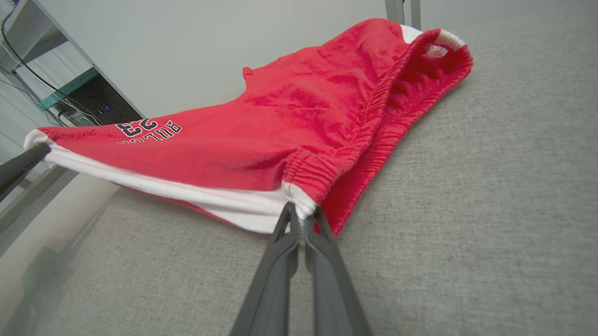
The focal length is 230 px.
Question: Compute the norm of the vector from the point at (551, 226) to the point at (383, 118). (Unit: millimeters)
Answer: Straight line: 96 mm.

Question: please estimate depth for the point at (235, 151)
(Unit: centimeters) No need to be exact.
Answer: Roughly 14 cm from the viewpoint.

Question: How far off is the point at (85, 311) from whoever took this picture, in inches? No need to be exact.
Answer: That's 6 in.

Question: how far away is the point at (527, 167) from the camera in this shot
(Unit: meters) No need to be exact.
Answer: 0.10 m.

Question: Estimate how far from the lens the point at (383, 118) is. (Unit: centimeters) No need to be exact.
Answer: That's 15 cm.

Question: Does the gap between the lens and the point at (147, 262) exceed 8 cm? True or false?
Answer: true

